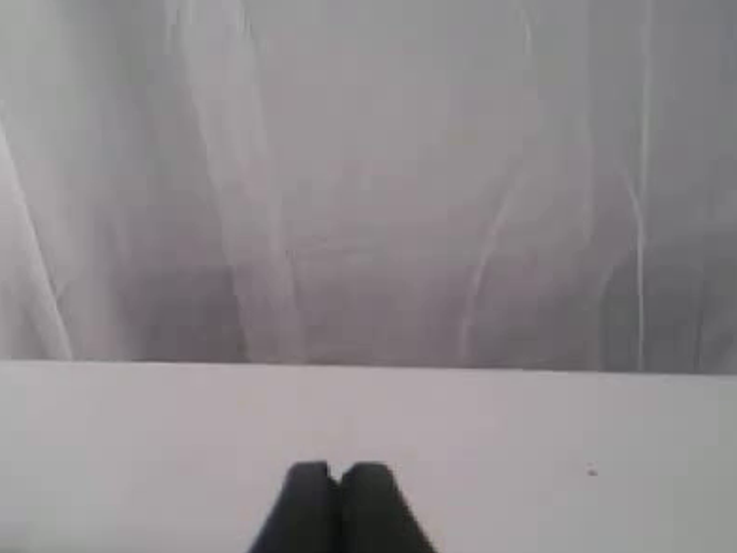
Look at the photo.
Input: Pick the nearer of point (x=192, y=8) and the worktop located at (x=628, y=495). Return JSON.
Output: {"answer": "worktop located at (x=628, y=495)"}
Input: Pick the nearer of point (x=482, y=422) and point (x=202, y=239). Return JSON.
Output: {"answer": "point (x=482, y=422)"}
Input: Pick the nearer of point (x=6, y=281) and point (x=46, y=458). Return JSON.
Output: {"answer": "point (x=46, y=458)"}
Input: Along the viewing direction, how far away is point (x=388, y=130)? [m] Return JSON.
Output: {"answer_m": 0.841}
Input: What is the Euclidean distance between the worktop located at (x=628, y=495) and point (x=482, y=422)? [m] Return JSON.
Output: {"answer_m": 0.130}
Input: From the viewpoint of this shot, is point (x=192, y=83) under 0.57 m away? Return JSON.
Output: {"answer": false}
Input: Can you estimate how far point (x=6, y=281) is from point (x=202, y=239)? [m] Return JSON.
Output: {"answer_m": 0.218}
